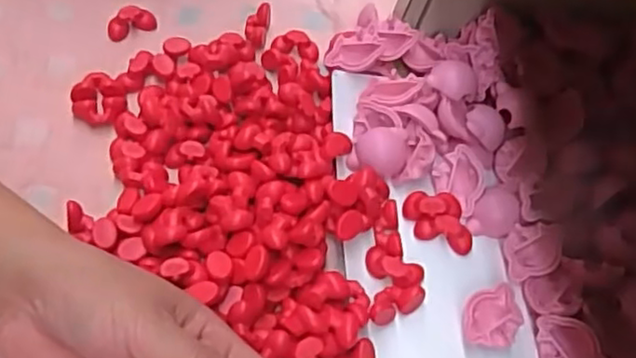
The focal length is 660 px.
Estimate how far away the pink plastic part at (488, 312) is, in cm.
34.0
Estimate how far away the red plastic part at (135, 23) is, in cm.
43.0
